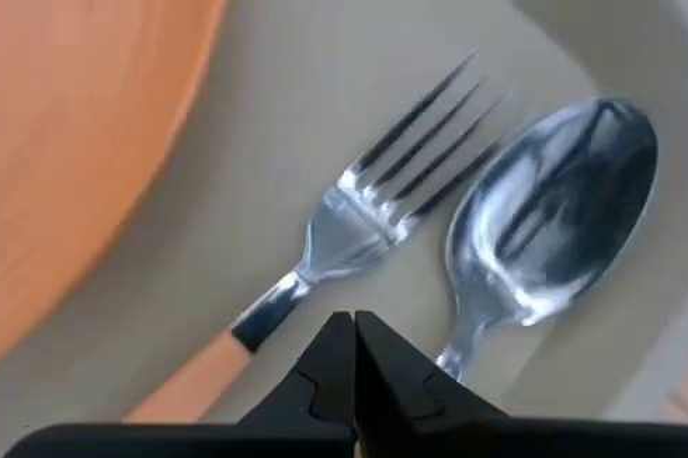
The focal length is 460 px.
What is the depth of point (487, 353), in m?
0.119
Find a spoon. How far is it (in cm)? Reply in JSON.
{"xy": [553, 205], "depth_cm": 11.8}
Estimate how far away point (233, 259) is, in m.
0.121
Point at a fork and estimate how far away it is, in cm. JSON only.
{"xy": [357, 231], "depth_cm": 12.2}
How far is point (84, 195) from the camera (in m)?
0.119
